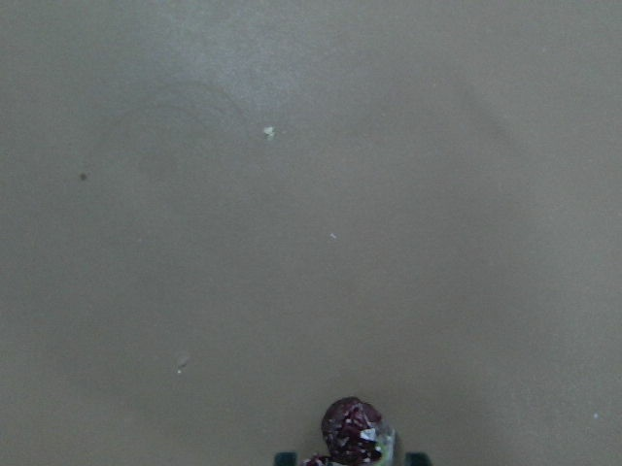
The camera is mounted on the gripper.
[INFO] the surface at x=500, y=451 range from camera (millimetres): 178
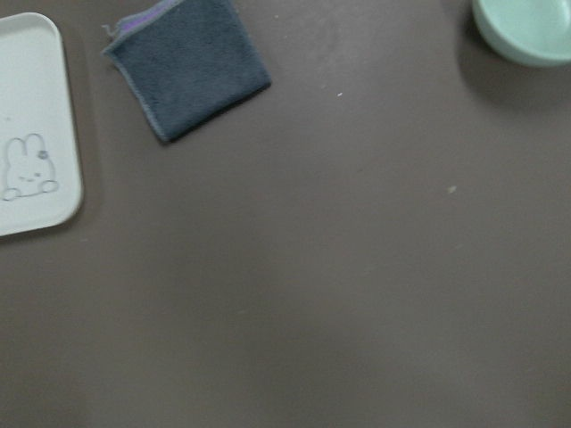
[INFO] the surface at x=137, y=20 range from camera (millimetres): 410
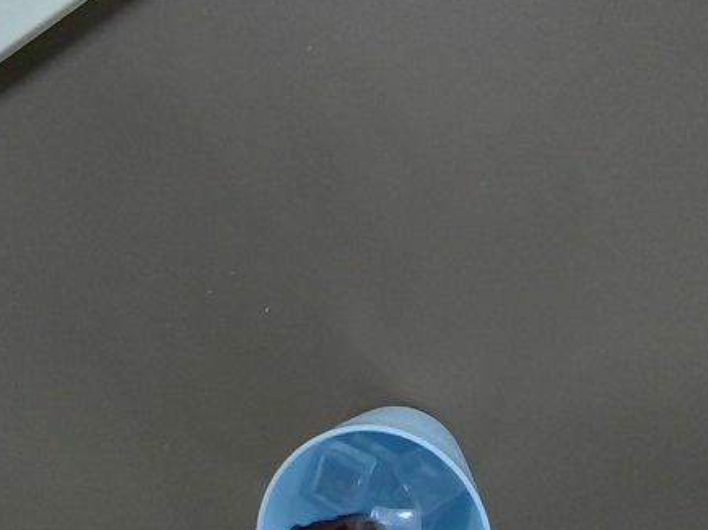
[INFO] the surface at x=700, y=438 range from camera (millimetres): 307
